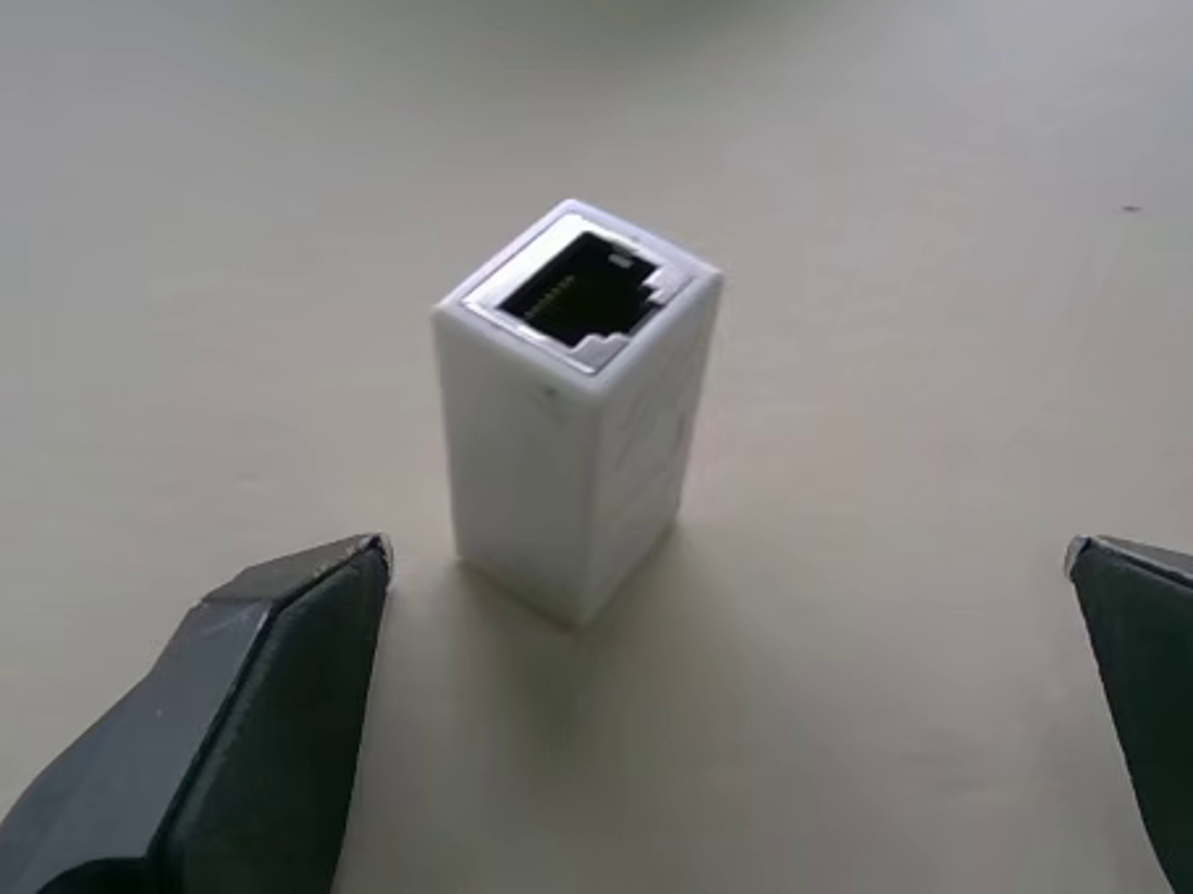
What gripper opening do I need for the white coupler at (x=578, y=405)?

approx. 2.6 cm

